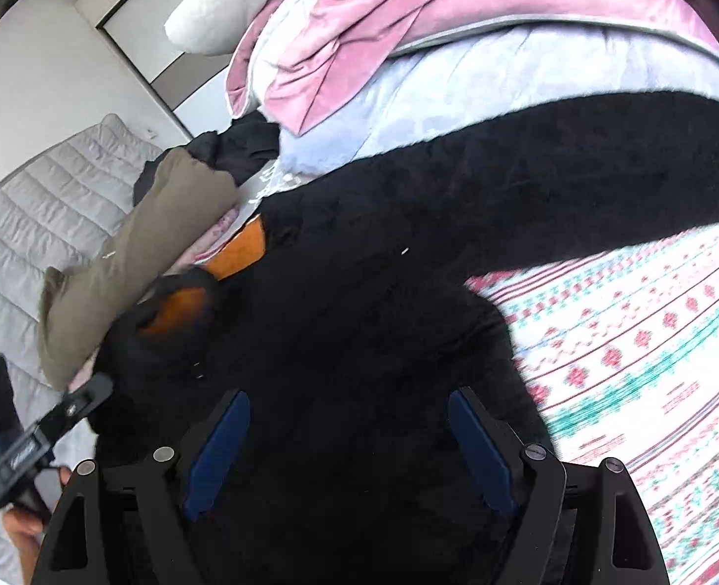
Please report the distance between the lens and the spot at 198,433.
Roughly 77 mm from the viewpoint.
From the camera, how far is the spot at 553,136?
Maybe 204 mm.
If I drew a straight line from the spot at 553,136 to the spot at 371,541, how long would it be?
Estimated: 335 mm.
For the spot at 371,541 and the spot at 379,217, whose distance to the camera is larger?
The spot at 379,217, I'd say.
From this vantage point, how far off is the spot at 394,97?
290 mm from the camera.
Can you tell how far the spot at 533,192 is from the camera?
It's roughly 204 mm from the lens.
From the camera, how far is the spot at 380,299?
Approximately 210 mm.
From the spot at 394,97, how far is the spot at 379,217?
Best guess: 152 mm.
